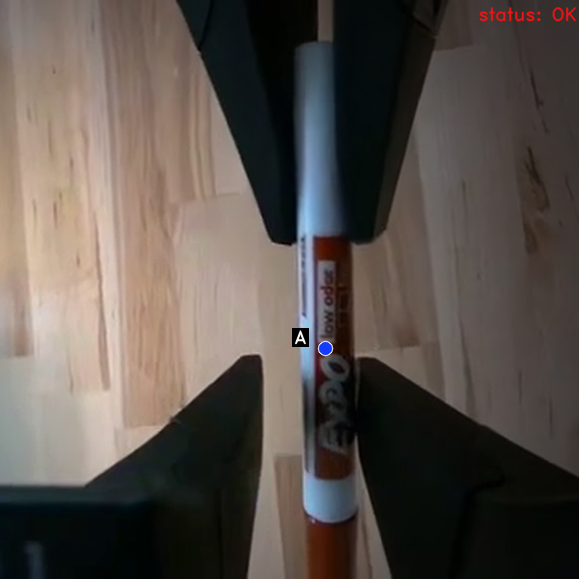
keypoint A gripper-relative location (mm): 0 right, 15 up, 12 back
